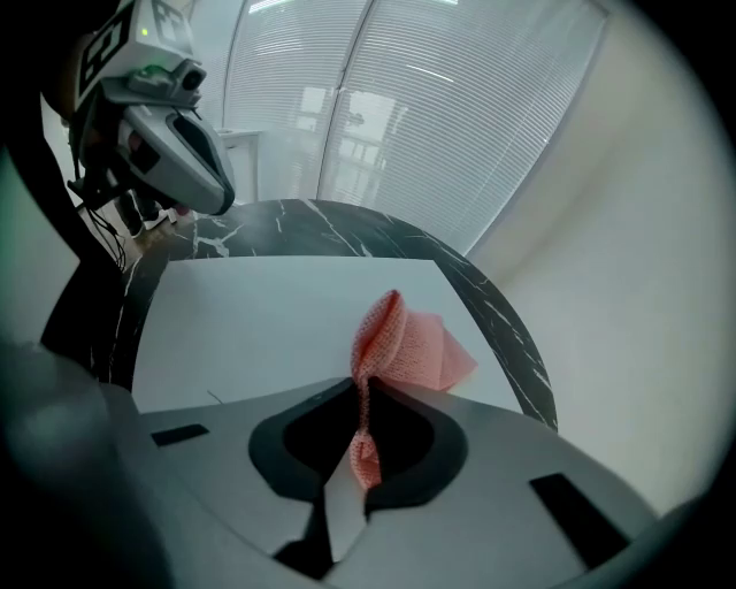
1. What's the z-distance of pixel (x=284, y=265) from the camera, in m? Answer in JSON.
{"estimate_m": 0.156}
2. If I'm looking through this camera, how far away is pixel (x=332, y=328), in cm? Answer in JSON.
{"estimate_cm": 13.3}
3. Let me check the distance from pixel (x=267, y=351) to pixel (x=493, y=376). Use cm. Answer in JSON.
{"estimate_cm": 20.7}
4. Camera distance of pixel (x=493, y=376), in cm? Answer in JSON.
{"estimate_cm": 14.5}
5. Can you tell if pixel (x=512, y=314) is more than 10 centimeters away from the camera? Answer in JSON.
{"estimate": true}
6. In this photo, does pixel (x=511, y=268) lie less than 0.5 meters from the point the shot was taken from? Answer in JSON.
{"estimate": false}
